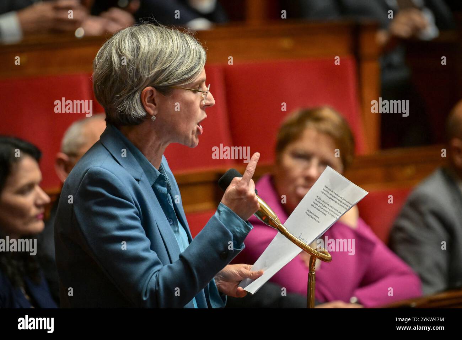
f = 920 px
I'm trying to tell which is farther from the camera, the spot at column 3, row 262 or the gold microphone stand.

The spot at column 3, row 262 lies farther out.

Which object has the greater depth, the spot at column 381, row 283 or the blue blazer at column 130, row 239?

The spot at column 381, row 283 is deeper.

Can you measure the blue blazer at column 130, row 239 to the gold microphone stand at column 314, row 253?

Approximately 0.35 metres.

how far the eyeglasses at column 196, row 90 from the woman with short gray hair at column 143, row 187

Best guess: 0.20 metres.

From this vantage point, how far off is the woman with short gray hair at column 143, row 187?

I'd say 1.64 metres.

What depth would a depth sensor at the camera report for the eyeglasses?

Approximately 1.67 metres.

